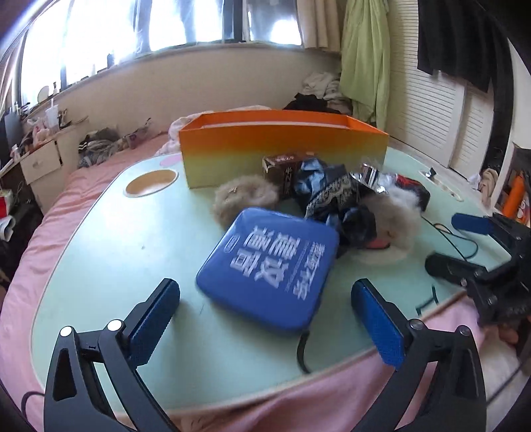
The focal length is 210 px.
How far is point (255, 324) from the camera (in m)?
0.101
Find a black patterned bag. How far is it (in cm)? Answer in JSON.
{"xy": [335, 196], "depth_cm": 13.3}
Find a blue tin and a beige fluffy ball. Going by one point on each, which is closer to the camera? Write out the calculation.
Blue tin: pixel (272, 266), depth: about 10.0 cm
Beige fluffy ball: pixel (242, 199), depth: about 14.7 cm
Compare the depths: 10.0 < 14.7
Closer: blue tin
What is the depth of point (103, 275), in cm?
12.1
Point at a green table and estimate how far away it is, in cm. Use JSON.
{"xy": [100, 253], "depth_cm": 13.9}
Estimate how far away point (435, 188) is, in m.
0.241
